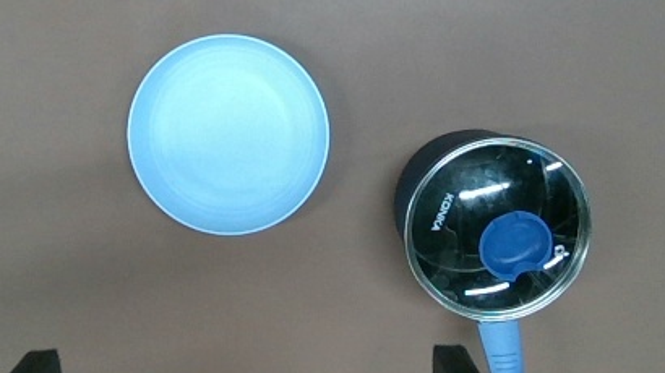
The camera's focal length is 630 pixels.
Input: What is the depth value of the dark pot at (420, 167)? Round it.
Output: Its depth is about 60 cm.
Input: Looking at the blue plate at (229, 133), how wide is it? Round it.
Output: Around 20 cm across.
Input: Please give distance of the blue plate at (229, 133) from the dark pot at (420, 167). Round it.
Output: That's roughly 20 cm.
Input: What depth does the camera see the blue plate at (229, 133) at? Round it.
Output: Roughly 65 cm.
